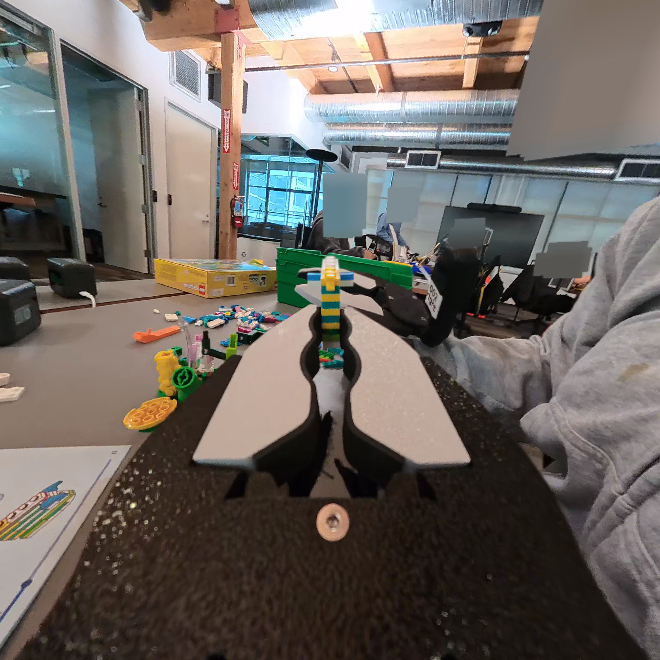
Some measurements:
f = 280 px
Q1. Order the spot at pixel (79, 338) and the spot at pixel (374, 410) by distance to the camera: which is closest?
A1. the spot at pixel (374, 410)

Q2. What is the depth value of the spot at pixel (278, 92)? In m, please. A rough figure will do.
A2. 4.35 m

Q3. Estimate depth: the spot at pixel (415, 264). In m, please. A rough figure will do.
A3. 2.56 m

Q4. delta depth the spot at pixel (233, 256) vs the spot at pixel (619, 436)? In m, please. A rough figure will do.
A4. 3.67 m

